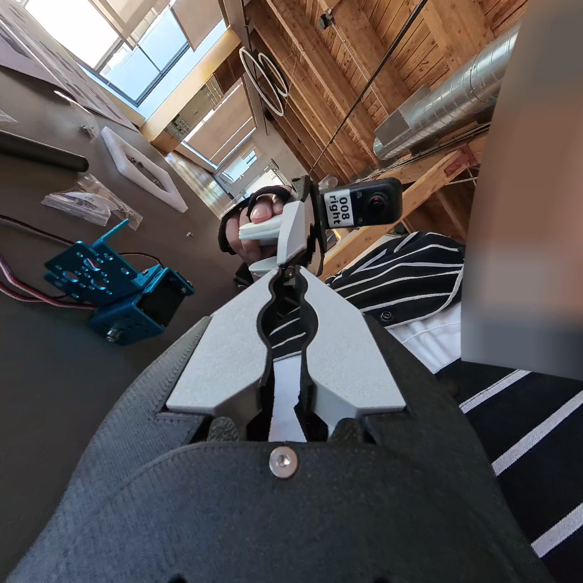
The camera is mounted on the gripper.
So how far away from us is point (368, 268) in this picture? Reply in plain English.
It's roughly 393 millimeters from the lens.
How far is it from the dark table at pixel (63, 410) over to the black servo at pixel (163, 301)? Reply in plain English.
approx 67 millimeters
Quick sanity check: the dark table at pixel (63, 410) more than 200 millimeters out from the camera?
no
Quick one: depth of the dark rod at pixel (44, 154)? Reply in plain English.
It's roughly 213 millimeters from the lens.
